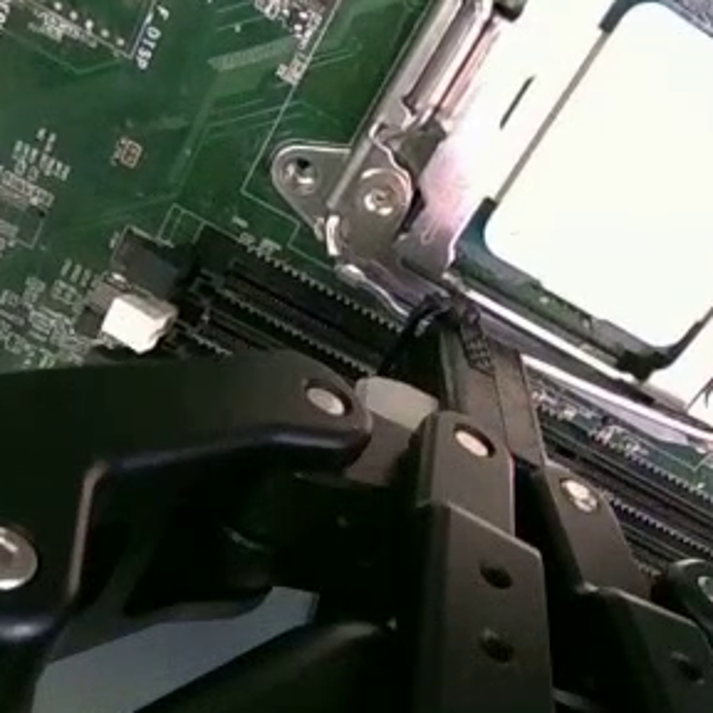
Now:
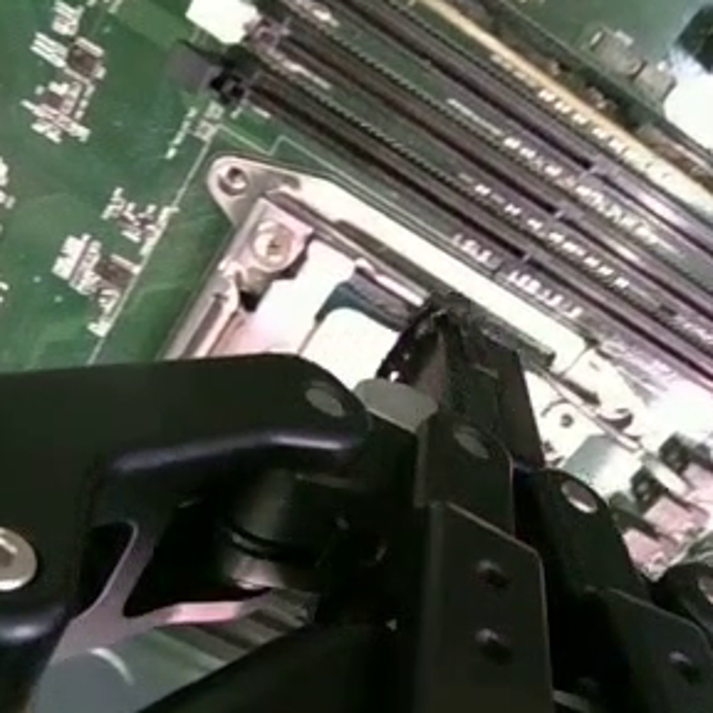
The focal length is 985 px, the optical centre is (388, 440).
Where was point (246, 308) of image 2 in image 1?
[504, 14]
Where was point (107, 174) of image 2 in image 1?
out of view
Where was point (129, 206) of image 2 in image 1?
out of view
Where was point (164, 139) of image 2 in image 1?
out of view
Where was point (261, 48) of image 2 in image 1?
out of view
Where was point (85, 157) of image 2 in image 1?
out of view
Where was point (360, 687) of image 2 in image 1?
on the gripper
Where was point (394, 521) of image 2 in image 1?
on the gripper
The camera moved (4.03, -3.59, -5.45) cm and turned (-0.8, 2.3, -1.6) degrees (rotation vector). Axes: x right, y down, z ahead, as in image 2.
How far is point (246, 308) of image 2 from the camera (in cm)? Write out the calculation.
In image 1: (504, 14)
Lens distortion: small
Without the rotation = (504, 14) rotated by (0.8, -2.3, 1.6) degrees = (477, 2)
Shift in y = 2 - 308 = -306 px
Pixels from centre = 2 - 440 = -438 px
Depth = (focal length * move down - pixels from centre * move ahead) / shift = (985 * (-3.59) - (-438) * (-5.45)) / (-306) = (-3536.15 - 2387.1) / (-306) = -5923.25 / (-306) = 19.4 cm
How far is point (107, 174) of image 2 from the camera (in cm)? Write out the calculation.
In image 1: out of view, so can't triangulate
Depth by eye ≈ 18.5 cm
